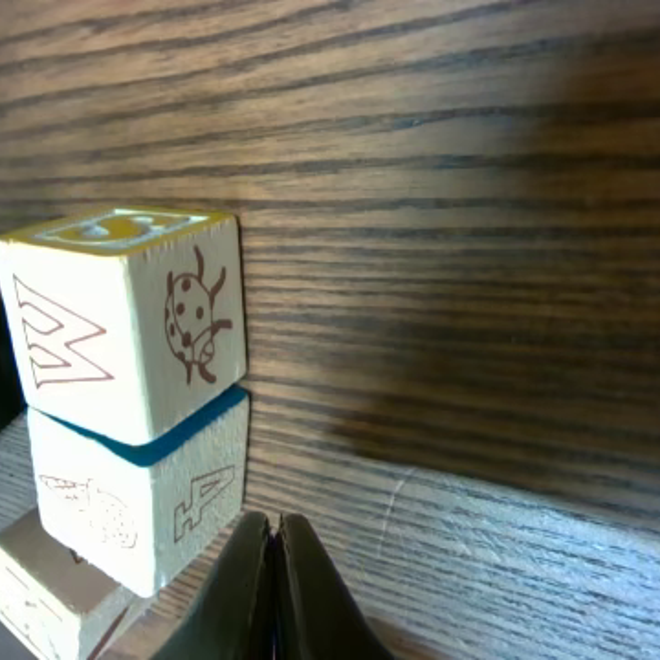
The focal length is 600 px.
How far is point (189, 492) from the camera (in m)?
0.106
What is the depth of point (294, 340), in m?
0.106
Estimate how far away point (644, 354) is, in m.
0.076
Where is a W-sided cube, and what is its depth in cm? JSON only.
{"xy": [120, 275], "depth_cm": 8.2}
